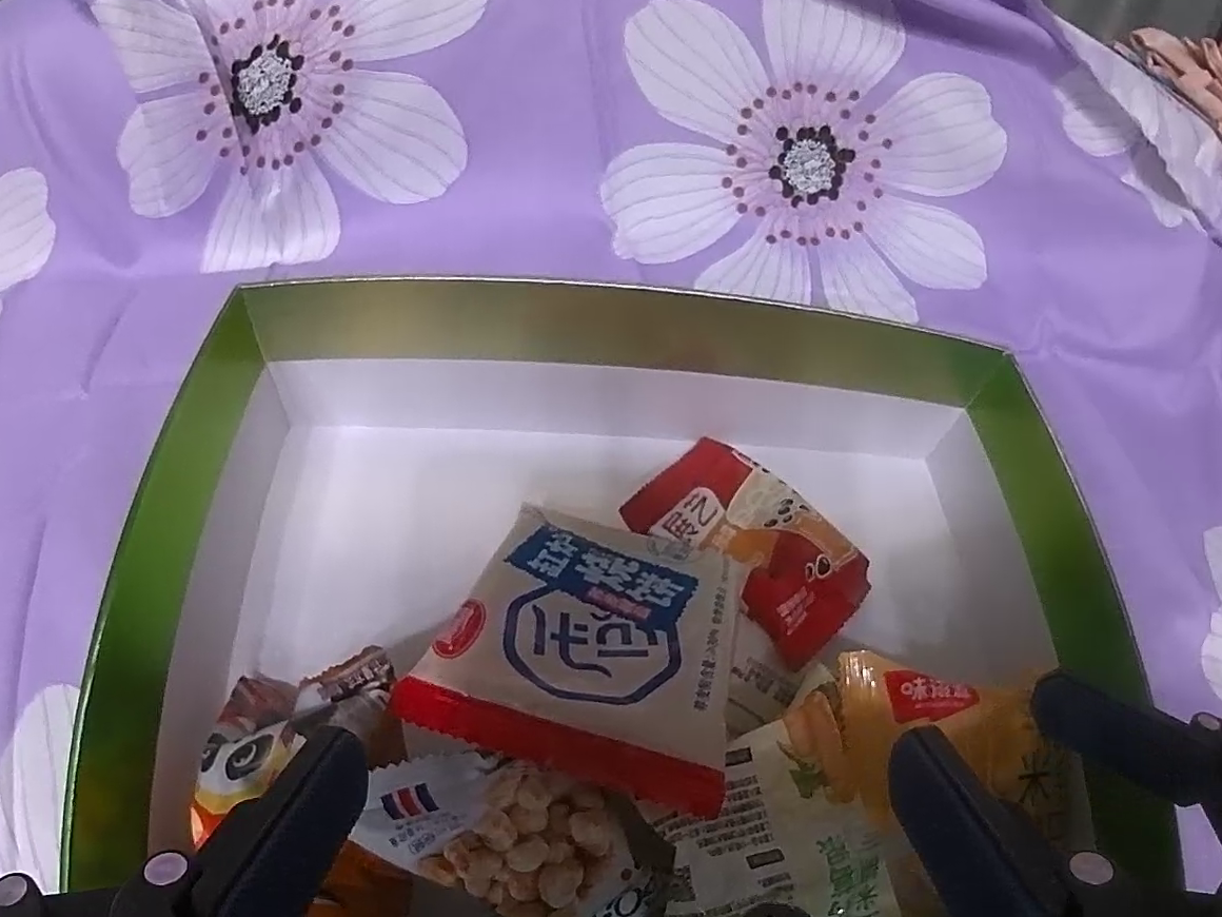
[request] Which half of the photo could be discarded by mistake without losing the part of the green-rimmed white box near (x=111, y=668), left or right?
[reply] Right
[request] If the camera had to dodge the yellow packet near (x=953, y=710), which way should it dodge, right or left?
[reply] Left
[request] Suppose the red packet near (x=753, y=552) gets towed away from the yellow packet near (x=953, y=710). Which side of the red packet near (x=753, y=552) is at the front, right or left?
[reply] Left
